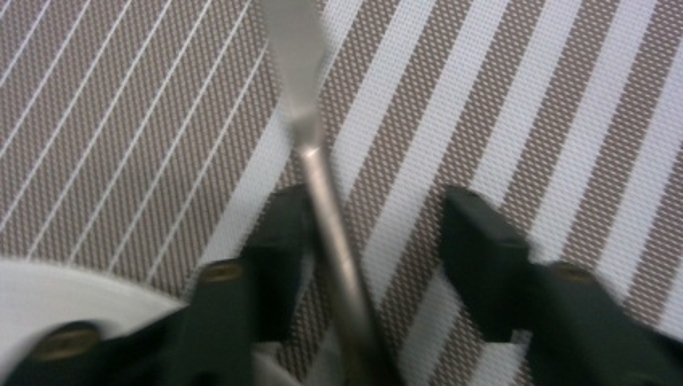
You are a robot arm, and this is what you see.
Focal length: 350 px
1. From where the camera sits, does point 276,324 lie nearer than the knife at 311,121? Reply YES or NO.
YES
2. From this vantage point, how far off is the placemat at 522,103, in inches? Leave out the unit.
4.5
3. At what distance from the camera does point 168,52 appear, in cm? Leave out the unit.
11.7
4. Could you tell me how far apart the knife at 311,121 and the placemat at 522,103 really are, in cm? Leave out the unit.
7.0
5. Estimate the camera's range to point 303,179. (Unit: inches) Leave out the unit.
4.3
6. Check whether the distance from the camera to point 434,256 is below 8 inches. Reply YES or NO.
YES
